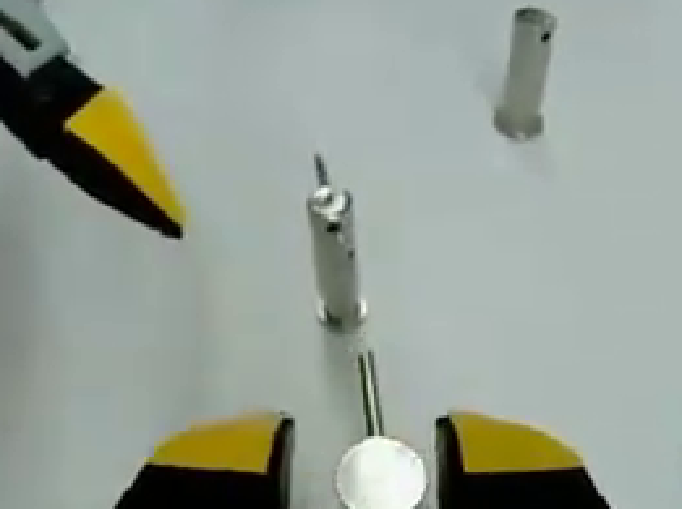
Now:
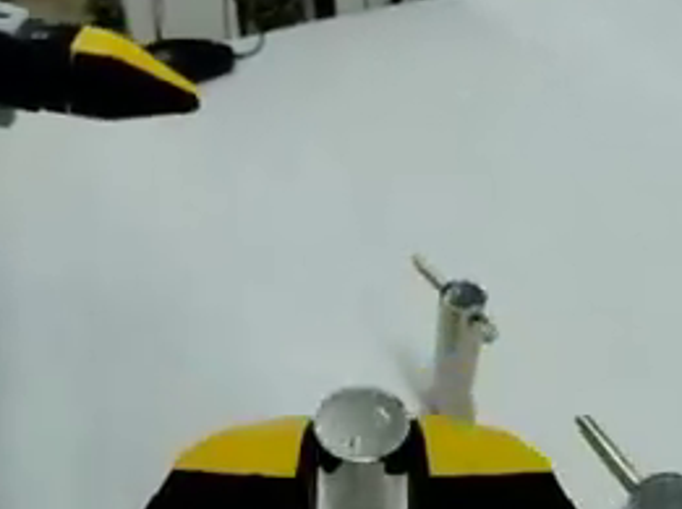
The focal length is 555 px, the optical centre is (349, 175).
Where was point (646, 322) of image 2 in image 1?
[581, 290]
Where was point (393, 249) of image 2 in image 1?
[369, 147]
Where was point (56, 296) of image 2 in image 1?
hidden
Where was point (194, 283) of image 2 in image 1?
[187, 143]
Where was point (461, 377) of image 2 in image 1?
[331, 280]
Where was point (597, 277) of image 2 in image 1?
[553, 228]
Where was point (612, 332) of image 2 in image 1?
[539, 289]
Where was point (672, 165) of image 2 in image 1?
out of view
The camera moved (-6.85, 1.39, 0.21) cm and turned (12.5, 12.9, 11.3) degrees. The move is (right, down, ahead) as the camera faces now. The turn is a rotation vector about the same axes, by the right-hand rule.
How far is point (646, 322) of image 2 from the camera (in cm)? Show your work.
In image 1: (581, 290)
Lens distortion: too large to triangulate
Depth by eye ≈ 20.6 cm
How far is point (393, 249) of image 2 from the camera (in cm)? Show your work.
In image 1: (369, 147)
Lens distortion: small
With the camera's turn undone = (369, 147) rotated by (-12.5, -12.9, -11.3) degrees = (249, 278)
Parallax in x = 249 - 393 = -144 px
Pixels from centre = 249 - 349 = -100 px
Depth = (focal length × move right - pixels from centre × move ahead) / parallax = (555 × (-6.85) - (-100) × 0.21) / (-144) = (-3801.75 - (-21)) / (-144) = -3780.75 / (-144) = 26.3 cm
